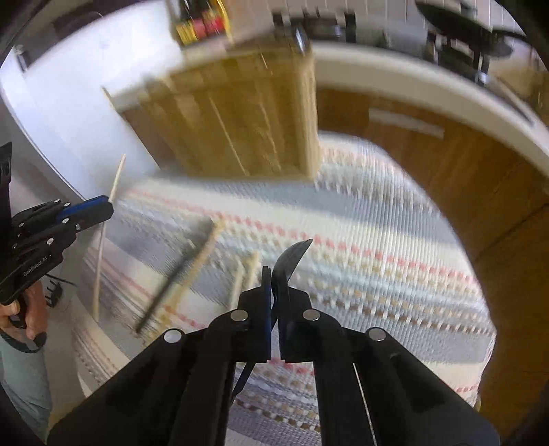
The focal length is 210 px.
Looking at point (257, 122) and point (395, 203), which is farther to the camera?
point (395, 203)

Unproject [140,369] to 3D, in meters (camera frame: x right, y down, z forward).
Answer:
(-0.043, 0.048, 0.046)

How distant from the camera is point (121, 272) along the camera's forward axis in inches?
9.25

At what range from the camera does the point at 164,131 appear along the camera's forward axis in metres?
0.207

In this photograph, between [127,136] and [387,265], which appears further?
[127,136]

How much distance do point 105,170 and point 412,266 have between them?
2.227ft

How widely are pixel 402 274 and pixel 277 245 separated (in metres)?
0.130

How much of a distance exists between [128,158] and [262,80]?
1.854ft

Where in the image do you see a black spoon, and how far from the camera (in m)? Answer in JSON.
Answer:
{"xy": [292, 257], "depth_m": 0.144}

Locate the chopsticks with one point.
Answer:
[117,175]

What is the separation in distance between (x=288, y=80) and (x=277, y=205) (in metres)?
0.137

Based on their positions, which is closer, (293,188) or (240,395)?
(240,395)

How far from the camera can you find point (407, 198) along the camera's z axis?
7.97 inches

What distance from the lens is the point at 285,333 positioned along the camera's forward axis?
0.233 ft

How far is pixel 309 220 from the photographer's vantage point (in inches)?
8.60

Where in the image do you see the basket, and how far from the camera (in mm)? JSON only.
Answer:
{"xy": [240, 120], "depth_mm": 174}

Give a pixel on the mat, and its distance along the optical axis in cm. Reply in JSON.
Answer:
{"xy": [377, 240], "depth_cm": 19.1}

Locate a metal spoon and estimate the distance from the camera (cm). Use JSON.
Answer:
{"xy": [165, 288], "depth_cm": 21.3}

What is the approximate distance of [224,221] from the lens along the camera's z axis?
24.0 centimetres

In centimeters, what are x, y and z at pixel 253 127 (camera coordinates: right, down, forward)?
(-1.9, -8.8, 18.0)

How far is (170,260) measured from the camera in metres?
0.230

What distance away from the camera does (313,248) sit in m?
0.203
